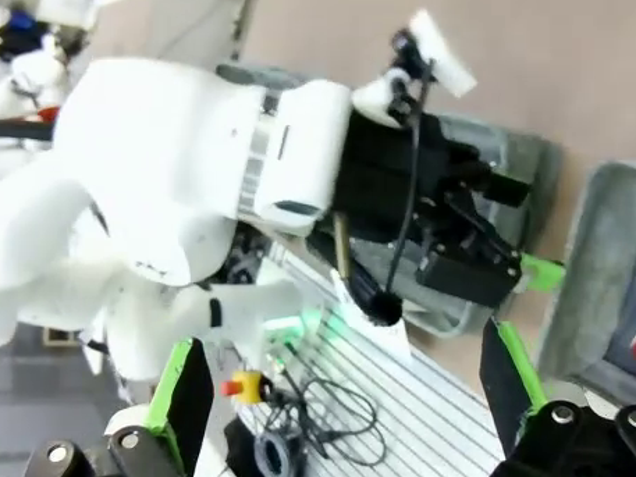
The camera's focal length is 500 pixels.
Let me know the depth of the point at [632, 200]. 0.406 m.
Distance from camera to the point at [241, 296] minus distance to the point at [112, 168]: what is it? 0.710 m.
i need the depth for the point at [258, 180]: 0.274 m.
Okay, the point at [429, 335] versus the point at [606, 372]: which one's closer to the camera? The point at [606, 372].
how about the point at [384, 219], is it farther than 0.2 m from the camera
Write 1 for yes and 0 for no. 1
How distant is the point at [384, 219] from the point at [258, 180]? 0.086 m.
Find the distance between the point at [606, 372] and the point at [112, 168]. 0.463 m.
